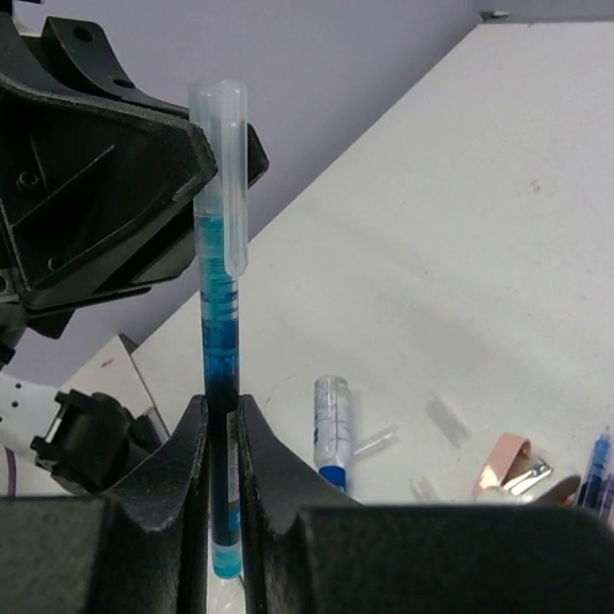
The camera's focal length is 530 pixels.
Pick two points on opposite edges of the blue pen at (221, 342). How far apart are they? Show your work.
Physical size ≈ 13.4 cm
Opposite edges: (217, 83), (225, 578)
Size in the image = √((225 − 217)² + (578 − 83)²) = 495 px
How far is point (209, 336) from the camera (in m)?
0.128
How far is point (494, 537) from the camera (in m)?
0.032
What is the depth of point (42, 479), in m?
0.701
